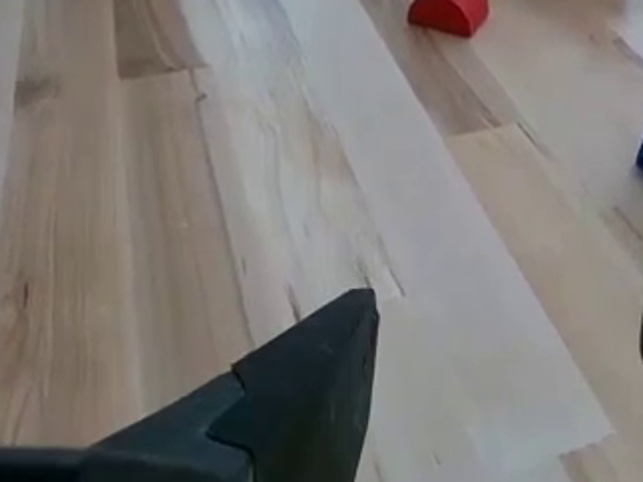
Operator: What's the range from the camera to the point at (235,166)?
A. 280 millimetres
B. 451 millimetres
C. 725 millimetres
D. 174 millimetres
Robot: A
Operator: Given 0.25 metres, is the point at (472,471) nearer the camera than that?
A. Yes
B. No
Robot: A
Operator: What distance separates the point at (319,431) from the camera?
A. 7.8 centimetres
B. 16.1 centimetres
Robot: A
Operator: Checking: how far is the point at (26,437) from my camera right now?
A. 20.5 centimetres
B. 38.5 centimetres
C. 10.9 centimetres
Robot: A
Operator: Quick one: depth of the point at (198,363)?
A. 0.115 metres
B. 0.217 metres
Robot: B
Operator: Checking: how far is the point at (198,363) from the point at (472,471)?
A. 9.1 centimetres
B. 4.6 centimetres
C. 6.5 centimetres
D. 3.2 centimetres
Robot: A
